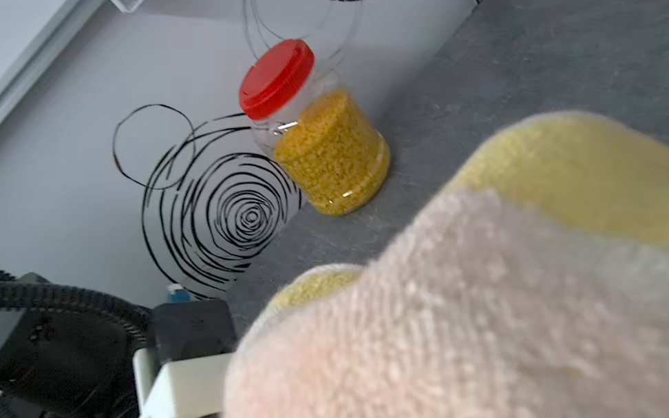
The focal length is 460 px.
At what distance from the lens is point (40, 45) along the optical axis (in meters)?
0.57

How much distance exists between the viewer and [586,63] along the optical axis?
568mm

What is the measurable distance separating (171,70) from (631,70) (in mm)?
567

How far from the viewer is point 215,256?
783mm

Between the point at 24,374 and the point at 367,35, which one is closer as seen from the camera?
the point at 24,374

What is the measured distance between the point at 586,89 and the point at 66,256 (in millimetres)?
719

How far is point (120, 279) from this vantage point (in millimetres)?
721

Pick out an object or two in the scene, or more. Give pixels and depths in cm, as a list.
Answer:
- cloth [557,386]: 5.1 cm
- red-lidded jar [322,137]: 58.8 cm

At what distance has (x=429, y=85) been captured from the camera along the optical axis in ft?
2.41

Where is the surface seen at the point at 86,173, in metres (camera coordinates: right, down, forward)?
(-0.357, -0.044, 0.653)

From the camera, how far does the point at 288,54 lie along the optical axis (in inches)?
22.49

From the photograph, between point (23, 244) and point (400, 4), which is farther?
point (400, 4)

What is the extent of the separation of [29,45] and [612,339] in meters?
0.68

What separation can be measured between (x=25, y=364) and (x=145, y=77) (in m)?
0.51

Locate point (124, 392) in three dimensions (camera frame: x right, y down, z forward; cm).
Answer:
(-12.5, 10.2, 25.9)

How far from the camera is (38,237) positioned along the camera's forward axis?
64.7 centimetres

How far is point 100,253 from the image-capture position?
69.4 centimetres

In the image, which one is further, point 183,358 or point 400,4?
point 400,4
